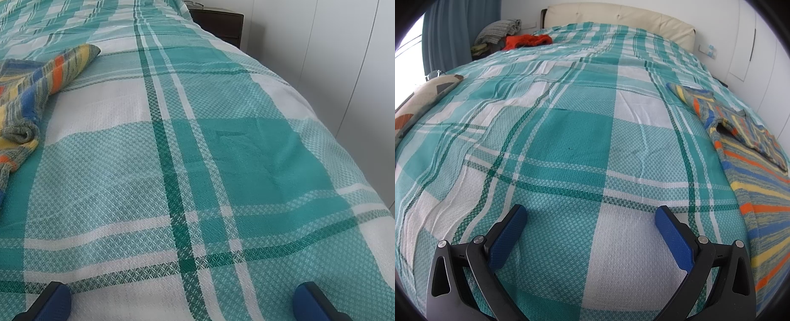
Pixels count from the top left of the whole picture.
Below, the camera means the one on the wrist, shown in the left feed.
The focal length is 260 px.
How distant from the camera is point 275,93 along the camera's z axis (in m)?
0.214

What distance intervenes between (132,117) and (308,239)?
0.417 ft

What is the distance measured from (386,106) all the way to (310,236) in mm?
860

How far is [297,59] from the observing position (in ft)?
4.014

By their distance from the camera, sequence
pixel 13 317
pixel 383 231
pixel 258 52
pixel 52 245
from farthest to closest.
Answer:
pixel 258 52 → pixel 383 231 → pixel 52 245 → pixel 13 317

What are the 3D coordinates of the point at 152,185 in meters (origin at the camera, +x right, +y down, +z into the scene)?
(-0.021, 0.012, 0.120)

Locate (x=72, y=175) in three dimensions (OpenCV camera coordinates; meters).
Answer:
(-0.064, 0.006, 0.124)

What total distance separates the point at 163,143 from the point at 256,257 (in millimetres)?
81

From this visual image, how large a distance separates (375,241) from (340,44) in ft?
3.482

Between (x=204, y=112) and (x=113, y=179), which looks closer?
(x=113, y=179)

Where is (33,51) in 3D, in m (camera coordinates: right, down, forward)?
(-0.269, -0.202, 0.356)

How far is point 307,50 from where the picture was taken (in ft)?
3.688

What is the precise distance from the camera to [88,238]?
0.316ft

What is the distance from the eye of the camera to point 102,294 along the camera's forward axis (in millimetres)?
79

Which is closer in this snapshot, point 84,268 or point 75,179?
point 84,268

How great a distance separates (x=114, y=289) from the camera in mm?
81

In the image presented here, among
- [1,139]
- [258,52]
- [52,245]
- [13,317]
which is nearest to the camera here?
[13,317]

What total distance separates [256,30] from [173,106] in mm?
1771

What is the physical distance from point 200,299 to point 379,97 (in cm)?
93.7

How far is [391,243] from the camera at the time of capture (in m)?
0.111

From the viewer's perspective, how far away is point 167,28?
40.8cm

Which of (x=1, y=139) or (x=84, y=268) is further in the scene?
(x=1, y=139)

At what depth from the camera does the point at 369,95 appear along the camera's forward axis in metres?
0.772
